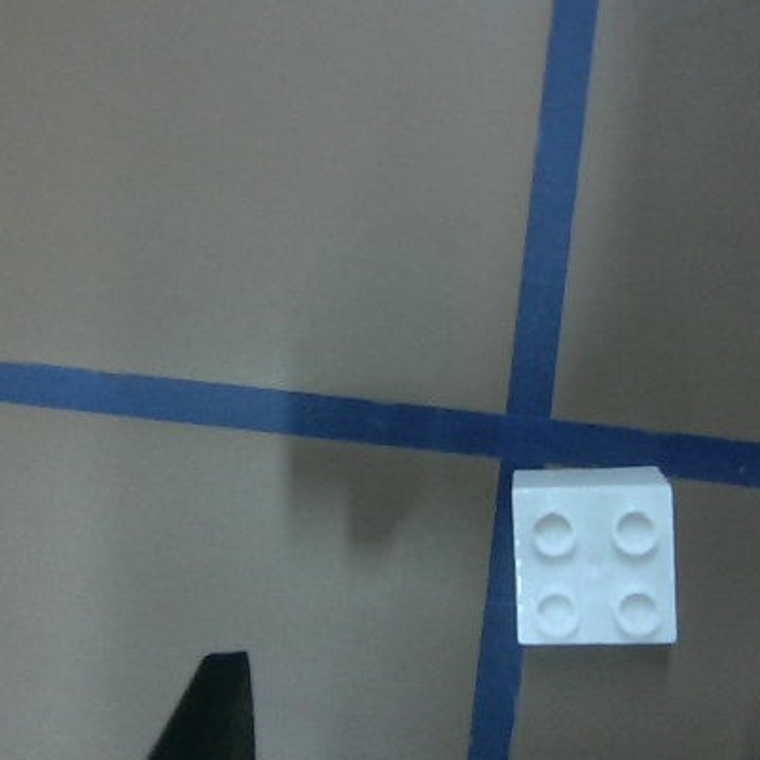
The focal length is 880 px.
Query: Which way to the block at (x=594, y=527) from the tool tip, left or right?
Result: Right
